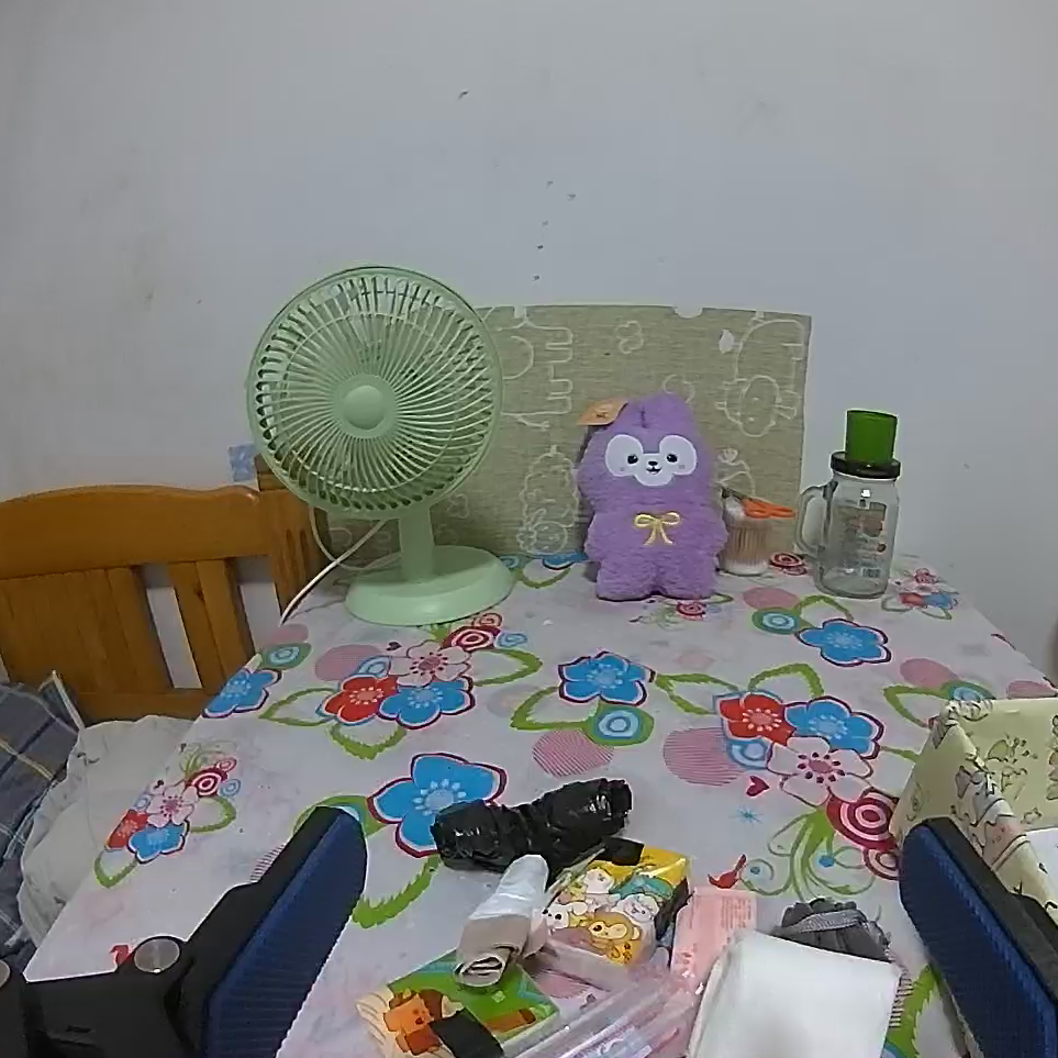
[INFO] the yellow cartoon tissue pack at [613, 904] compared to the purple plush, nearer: yellow cartoon tissue pack
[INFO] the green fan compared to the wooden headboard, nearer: green fan
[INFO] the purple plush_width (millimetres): 122
